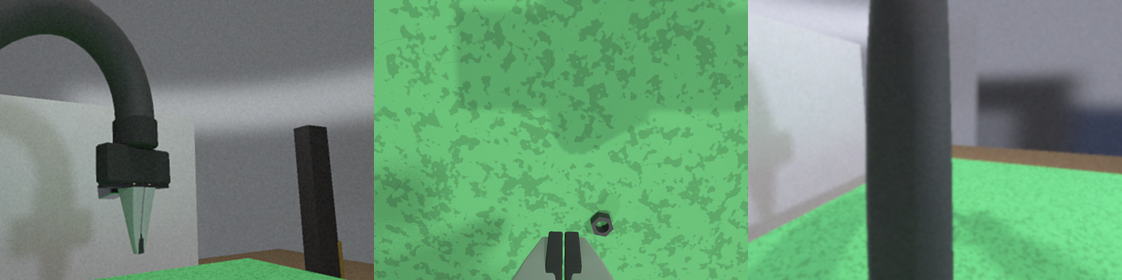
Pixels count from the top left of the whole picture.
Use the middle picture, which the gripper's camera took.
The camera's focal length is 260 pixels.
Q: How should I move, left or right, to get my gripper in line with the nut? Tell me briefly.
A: Relative to my fingers, the nut is on my right.
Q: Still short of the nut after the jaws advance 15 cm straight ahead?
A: No
